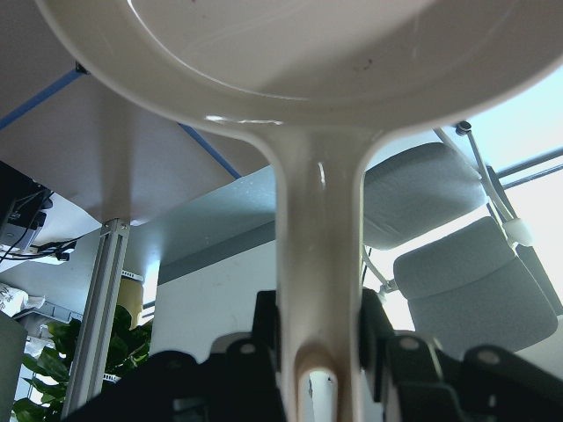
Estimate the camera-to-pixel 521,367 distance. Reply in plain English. Approximately 9.9 cm.
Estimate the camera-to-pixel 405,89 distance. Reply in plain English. Approximately 18.7 cm.
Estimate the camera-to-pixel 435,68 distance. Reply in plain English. Approximately 18.6 cm.
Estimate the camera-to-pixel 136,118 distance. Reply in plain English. Approximately 48.9 cm.
